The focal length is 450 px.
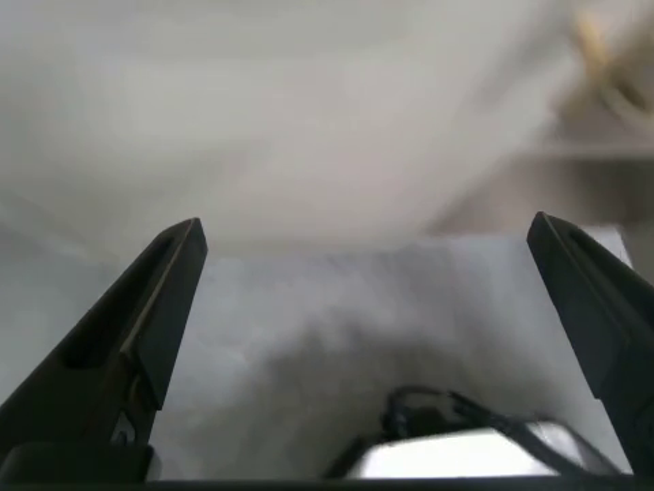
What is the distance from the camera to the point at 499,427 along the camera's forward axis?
48.2 cm

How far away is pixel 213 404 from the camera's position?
63.4cm

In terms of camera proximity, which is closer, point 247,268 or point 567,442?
point 567,442

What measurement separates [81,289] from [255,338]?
0.779 ft

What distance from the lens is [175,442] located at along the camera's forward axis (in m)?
0.628

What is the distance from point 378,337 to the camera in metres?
0.662

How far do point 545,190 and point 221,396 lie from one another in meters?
0.544

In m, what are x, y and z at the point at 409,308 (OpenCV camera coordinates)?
(0.125, 0.096, 0.674)

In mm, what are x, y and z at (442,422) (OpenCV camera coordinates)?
(129, 198, 493)

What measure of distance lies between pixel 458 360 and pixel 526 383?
112mm

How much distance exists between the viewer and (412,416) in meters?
0.504

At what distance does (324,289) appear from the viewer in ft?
2.201

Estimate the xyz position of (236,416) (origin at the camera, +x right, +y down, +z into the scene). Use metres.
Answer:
(-0.130, 0.245, 0.637)

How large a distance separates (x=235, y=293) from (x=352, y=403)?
23.6cm

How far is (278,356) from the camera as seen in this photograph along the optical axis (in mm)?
650

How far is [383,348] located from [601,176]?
397 millimetres

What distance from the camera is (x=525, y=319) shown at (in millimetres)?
686

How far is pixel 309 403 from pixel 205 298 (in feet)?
0.716

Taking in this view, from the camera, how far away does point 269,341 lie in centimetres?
65.2
